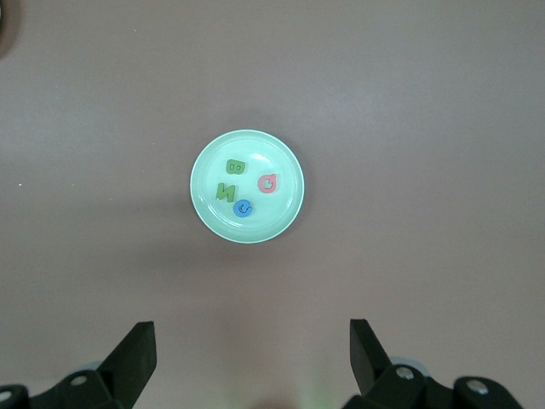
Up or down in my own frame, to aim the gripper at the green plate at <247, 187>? up
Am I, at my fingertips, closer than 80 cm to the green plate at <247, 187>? yes
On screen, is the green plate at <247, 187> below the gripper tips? no
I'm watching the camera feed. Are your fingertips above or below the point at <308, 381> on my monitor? above
